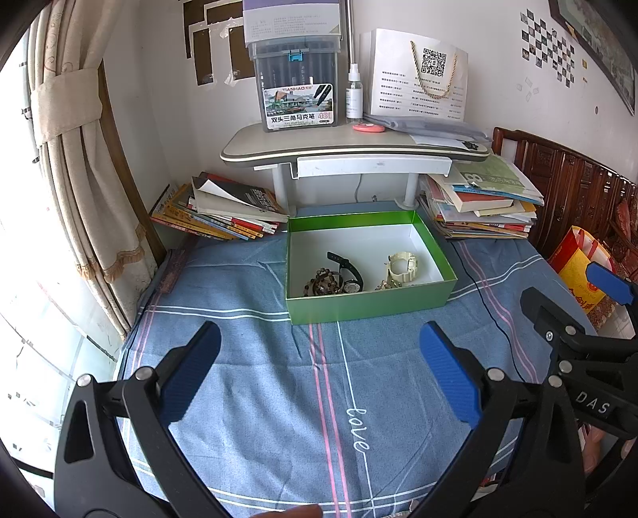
From the image, the width of the green box at (364, 238) is estimated at 30.0 cm.
The camera sees the white watch at (408, 275) at a depth of 43.1 cm.
The green box at (364, 238) lies at a distance from the white watch at (408, 275) of about 14.2 cm.
